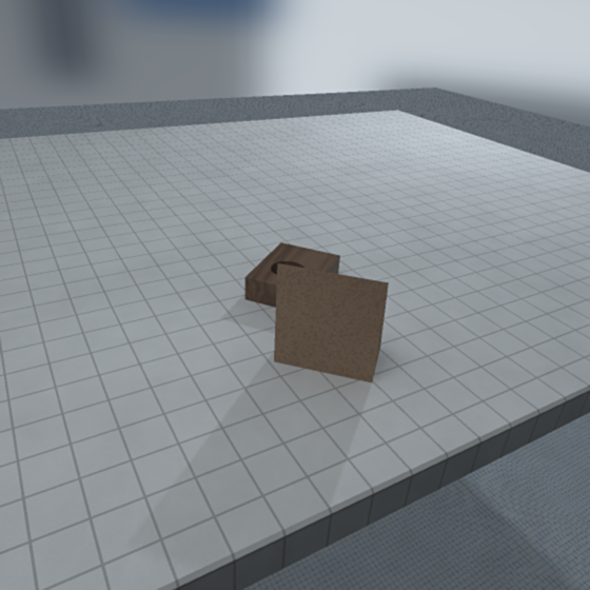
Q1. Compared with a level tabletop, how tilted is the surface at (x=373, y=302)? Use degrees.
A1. 90°

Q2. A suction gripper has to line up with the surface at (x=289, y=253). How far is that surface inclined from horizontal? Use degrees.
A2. 0°

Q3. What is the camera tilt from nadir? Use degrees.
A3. 59°

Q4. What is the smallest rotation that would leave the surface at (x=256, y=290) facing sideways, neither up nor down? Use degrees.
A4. 0°

